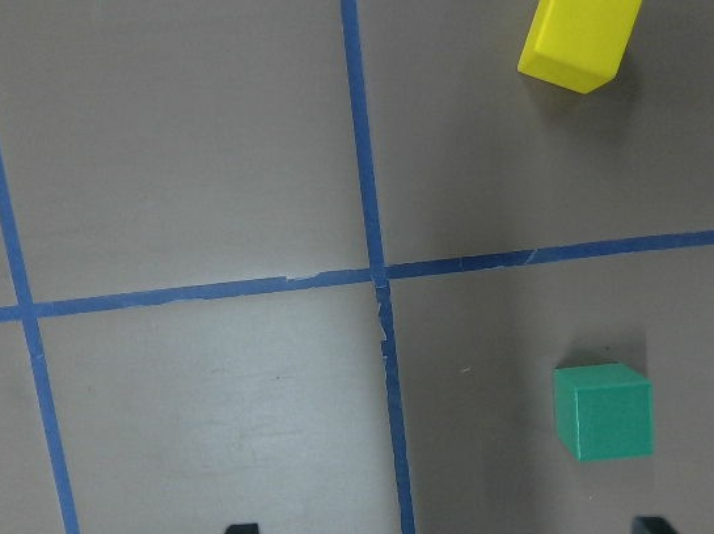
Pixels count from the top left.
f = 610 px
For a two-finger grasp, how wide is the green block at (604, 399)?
For the green block at (604, 399), the width is 2.5 inches.

